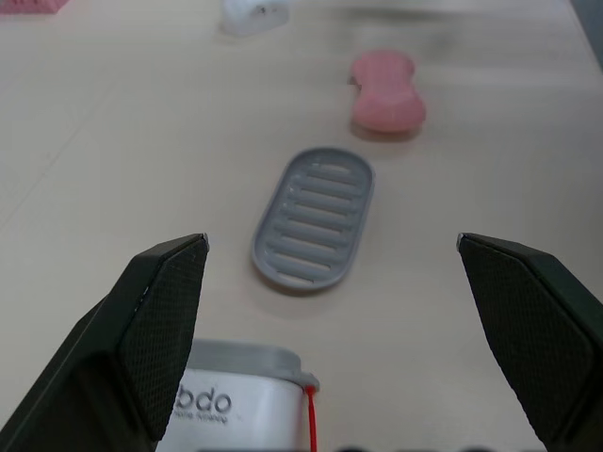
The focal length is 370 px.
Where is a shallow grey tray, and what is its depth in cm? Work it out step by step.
Location: (308, 233)
Edge pixels: (270, 201), (360, 237)
Size in pixels = √((360 − 270)² + (237 − 201)²) = 97 px
Real size ≈ 6.1 cm
Distance from the camera = focal length × real size / size in pixels = 370 × 6.1 / 97 = 23.3 cm
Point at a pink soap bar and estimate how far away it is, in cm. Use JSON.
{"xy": [388, 105], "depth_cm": 25.9}
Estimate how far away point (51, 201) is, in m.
0.260
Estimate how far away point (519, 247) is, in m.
0.083
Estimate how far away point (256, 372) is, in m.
0.134
